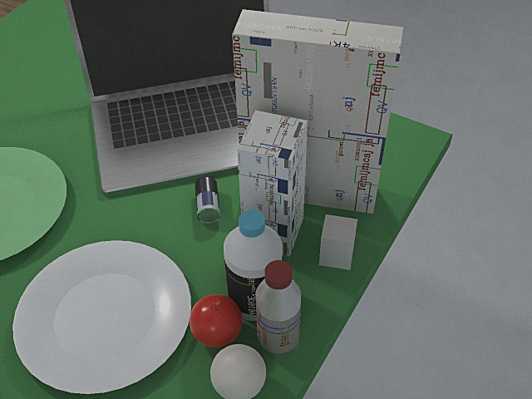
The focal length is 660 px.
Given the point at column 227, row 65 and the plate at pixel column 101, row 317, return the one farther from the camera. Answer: the point at column 227, row 65
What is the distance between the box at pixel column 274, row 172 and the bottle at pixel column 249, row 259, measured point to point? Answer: 11.1 centimetres
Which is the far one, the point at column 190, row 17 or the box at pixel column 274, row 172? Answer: the point at column 190, row 17
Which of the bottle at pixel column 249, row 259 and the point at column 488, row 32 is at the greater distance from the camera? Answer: the point at column 488, row 32
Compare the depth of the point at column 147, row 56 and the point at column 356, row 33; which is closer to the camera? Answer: the point at column 356, row 33
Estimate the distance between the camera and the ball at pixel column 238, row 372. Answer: 73.7 centimetres
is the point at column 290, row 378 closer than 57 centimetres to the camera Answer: no
